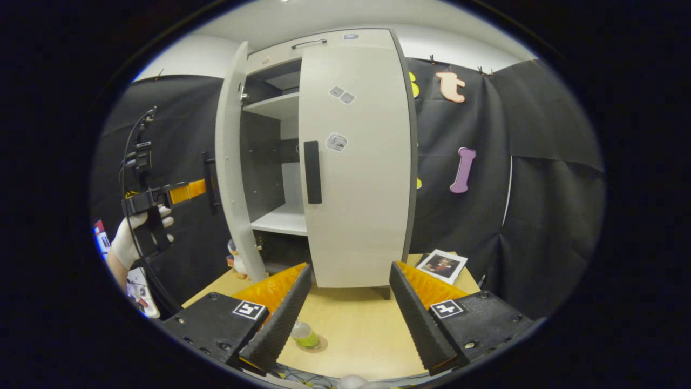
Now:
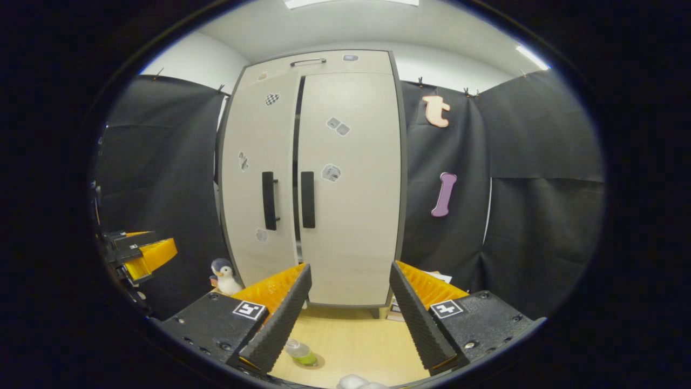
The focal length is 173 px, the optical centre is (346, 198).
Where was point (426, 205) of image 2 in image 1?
[444, 180]
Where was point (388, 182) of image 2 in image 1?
[397, 151]
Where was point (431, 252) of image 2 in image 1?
[448, 231]
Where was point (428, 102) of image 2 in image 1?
[442, 78]
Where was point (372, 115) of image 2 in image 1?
[376, 85]
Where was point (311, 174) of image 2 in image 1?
[315, 143]
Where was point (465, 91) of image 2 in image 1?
[479, 69]
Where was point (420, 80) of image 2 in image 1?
[431, 57]
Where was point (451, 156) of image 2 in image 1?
[468, 132]
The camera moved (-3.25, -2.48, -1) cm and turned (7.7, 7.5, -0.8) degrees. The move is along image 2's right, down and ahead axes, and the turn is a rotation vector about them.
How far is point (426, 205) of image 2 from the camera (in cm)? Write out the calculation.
Same point in image 1: (444, 180)
Lens distortion: too large to triangulate
Depth: about 91.2 cm
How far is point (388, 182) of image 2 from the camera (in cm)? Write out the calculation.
Same point in image 1: (397, 151)
Lens distortion: too large to triangulate
Depth: about 38.8 cm
